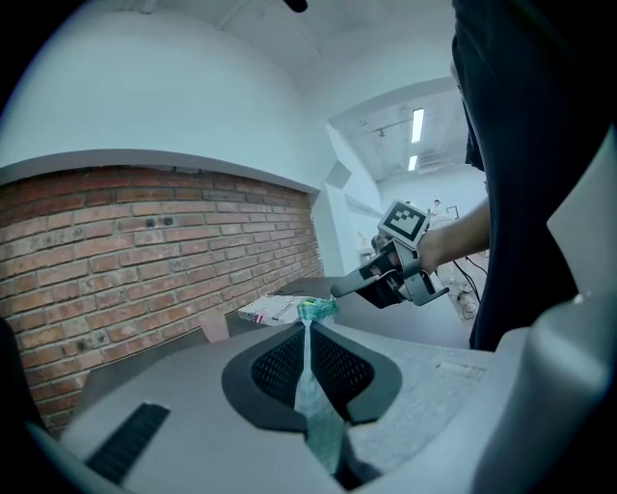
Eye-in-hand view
The spot at 381,285 — depth? Answer in a sentence. The depth is 0.240 m.
Depth reading at the spot at 233,262? Tell me briefly. 0.667 m from the camera.
Taking the spot at 242,217 as the closer one, how much farther is the spot at 281,254? Answer in a sentence. The spot at 281,254 is 0.201 m farther back.
Is the spot at 346,245 at a shallower depth than the spot at 218,223? no
Distance of the spot at 234,206 from the lens? Tell me briefly. Close to 0.708 m.
What is the Euclidean distance between the spot at 233,262 and the spot at 234,206? Tell me briefly. Straight line: 0.293 m.
